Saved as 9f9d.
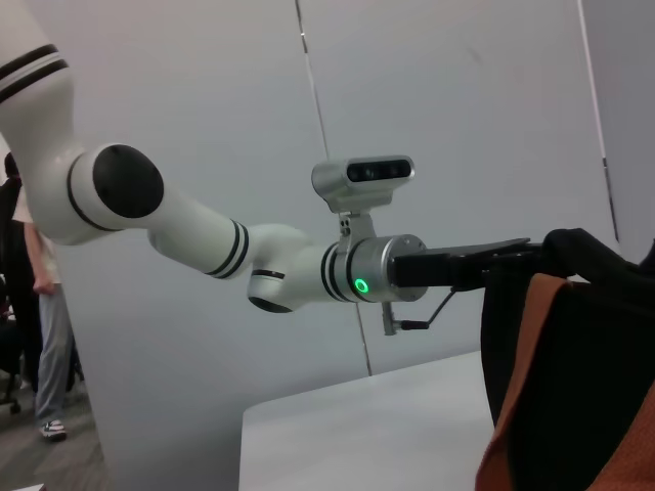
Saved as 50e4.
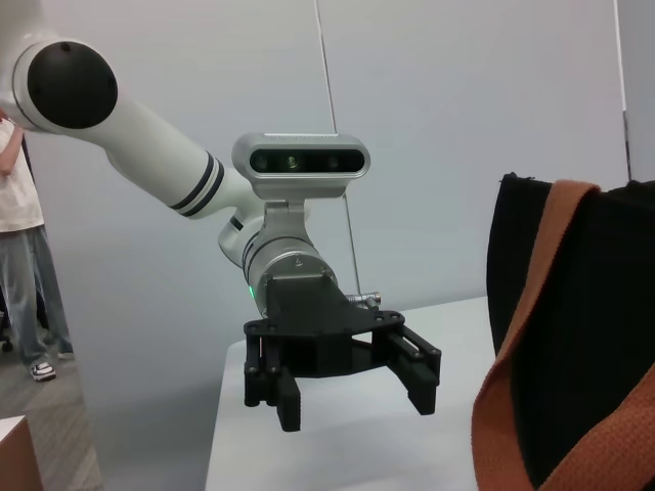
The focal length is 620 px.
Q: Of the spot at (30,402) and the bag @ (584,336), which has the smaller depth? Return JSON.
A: {"answer": "bag @ (584,336)"}
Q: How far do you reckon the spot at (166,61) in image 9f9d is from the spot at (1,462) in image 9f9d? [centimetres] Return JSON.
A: {"answer_cm": 237.2}
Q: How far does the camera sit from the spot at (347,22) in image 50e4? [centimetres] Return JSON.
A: {"answer_cm": 81.8}
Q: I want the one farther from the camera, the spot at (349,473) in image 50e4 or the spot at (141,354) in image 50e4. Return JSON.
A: {"answer": "spot at (141,354) in image 50e4"}
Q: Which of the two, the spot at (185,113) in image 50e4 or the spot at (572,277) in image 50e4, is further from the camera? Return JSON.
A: {"answer": "spot at (185,113) in image 50e4"}
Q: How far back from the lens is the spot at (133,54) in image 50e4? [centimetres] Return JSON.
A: {"answer_cm": 79.0}
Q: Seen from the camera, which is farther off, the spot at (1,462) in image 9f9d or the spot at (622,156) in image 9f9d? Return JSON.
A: {"answer": "spot at (1,462) in image 9f9d"}
